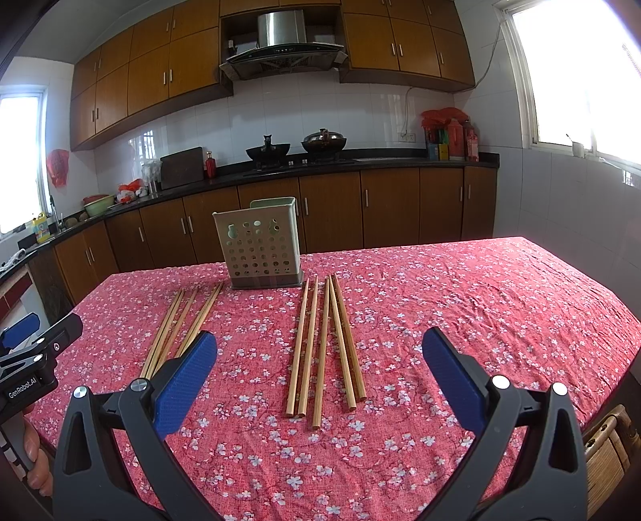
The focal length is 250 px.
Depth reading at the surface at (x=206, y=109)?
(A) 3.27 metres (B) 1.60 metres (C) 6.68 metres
B
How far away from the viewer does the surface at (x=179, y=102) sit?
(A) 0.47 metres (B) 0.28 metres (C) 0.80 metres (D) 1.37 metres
D
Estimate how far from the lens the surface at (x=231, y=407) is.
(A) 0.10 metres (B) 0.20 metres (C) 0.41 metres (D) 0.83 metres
B
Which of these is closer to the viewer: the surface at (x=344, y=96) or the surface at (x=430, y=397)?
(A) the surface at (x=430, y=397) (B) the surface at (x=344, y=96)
A
